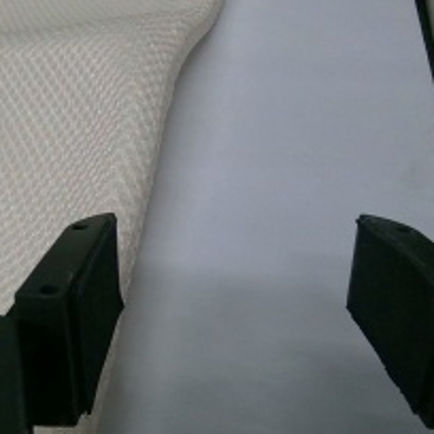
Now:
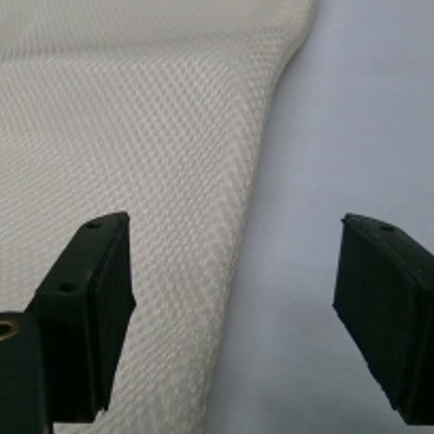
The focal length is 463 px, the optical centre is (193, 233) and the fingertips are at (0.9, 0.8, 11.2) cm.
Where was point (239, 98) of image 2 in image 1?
[132, 84]
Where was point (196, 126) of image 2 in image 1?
[88, 117]
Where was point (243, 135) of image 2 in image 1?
[137, 124]
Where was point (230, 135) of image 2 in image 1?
[122, 124]
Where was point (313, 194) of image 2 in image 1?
[222, 187]
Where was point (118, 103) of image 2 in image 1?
[1, 95]
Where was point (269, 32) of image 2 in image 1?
[168, 15]
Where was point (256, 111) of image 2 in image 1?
[152, 98]
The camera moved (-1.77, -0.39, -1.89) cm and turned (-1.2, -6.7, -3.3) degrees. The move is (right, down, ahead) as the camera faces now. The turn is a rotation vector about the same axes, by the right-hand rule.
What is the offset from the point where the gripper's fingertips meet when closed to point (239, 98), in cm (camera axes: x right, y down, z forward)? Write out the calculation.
In image 1: (132, 84)
Lens distortion: small
Without the rotation = (132, 84) rotated by (1.2, 6.7, 3.3) degrees = (195, 73)
Disparity in x = 195 - 239 = -44 px
Pixels from centre = 195 - 193 = 2 px
Depth = (focal length * move right - pixels from centre * move ahead) / disparity = (463 * (-1.77) - 2 * (-1.89)) / (-44) = (-819.51 - (-3.78)) / (-44) = -815.73 / (-44) = 18.5 cm
Right of the camera = (x - centre x) * depth / focal length = (239 - 193) * 18.5 / 463 = 1.8 cm
Down from the camera = (y - centre y) * depth / focal length = (98 - 233) * 18.5 / 463 = -5.4 cm
Offset = (right, down, depth) - fingertips = (1.8, -5.4, 18.5) - (0.9, 0.8, 11.2) = (0.9, -6.2, 7.3) cm
Would closing now pinch that exact spot? no
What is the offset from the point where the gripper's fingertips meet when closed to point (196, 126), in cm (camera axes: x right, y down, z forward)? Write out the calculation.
In image 1: (88, 117)
Lens distortion: small
Without the rotation = (88, 117) rotated by (1.2, 6.7, 3.3) degrees = (150, 105)
Disparity in x = 150 - 196 = -46 px
Pixels from centre = 150 - 193 = -43 px
Depth = (focal length * move right - pixels from centre * move ahead) / disparity = (463 * (-1.77) - (-43) * (-1.89)) / (-46) = (-819.51 - 81.27) / (-46) = -900.78 / (-46) = 19.6 cm
Right of the camera = (x - centre x) * depth / focal length = (196 - 193) * 19.6 / 463 = 0.1 cm
Down from the camera = (y - centre y) * depth / focal length = (126 - 233) * 19.6 / 463 = -4.5 cm
Offset = (right, down, depth) - fingertips = (0.1, -4.5, 19.6) - (0.9, 0.8, 11.2) = (-0.8, -5.3, 8.4) cm
Would closing now pinch that exact spot? no
